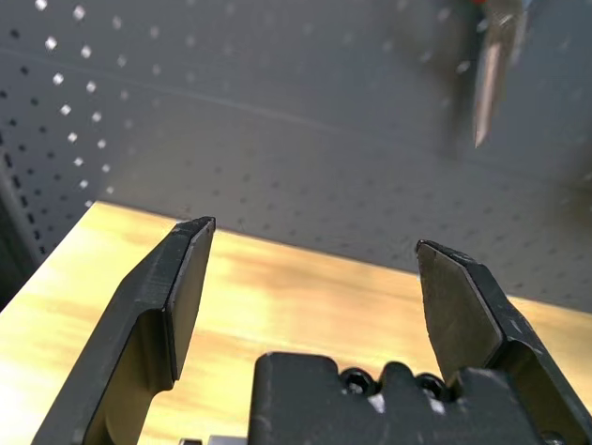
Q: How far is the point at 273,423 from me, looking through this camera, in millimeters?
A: 54mm
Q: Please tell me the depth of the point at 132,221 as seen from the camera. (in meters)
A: 0.324m
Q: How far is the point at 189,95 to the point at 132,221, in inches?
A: 5.2in
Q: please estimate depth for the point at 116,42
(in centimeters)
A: 23.2cm
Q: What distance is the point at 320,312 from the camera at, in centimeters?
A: 28.3cm
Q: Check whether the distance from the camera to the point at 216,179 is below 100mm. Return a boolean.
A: False
